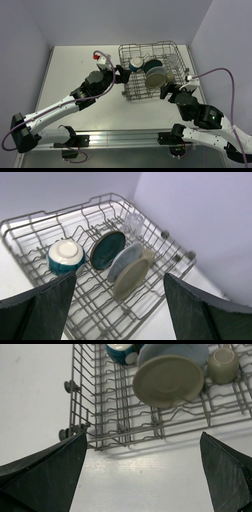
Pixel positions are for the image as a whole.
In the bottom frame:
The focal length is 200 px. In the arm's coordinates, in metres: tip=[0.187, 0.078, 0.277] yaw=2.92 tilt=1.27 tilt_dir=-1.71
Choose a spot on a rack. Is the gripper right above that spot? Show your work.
Rack: pixel (110, 420)
Going straight down, the gripper lands at: (185, 473)
Error right in the picture ≈ -0.170 m
Error up in the picture ≈ 0.126 m
Picture right, in the arm's axes = (cos(yaw), sin(yaw)) = (cos(2.92), sin(2.92)) = (-0.976, 0.220)
Picture up, in the arm's axes = (-sin(yaw), cos(yaw)) = (-0.220, -0.976)
Move = error right × picture right + error up × picture up = -0.170 × (-0.976, 0.220) + 0.126 × (-0.220, -0.976) = (0.138, -0.160) m
Target = tip + move = (0.187, 0.078) + (0.138, -0.160) = (0.325, -0.082) m
Length of the move = √(0.138² + (-0.160)²) = 0.211 m
Lined up (within 0.02 m)? 0.211 ≥ 0.02, so no
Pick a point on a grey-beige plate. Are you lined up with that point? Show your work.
Grey-beige plate: pixel (168, 381)
Going straight down, the gripper lands at: (185, 473)
Error right in the picture ≈ -0.014 m
Error up in the picture ≈ 0.172 m
Picture right, in the arm's axes = (cos(yaw), sin(yaw)) = (cos(2.92), sin(2.92)) = (-0.976, 0.220)
Picture up, in the arm's axes = (-sin(yaw), cos(yaw)) = (-0.220, -0.976)
Move = error right × picture right + error up × picture up = -0.014 × (-0.976, 0.220) + 0.172 × (-0.220, -0.976) = (-0.024, -0.171) m
Target = tip + move = (0.187, 0.078) + (-0.024, -0.171) = (0.163, -0.093) m
Length of the move = √((-0.024)² + (-0.171)²) = 0.173 m
Lined up (within 0.02 m)? 0.173 ≥ 0.02, so no
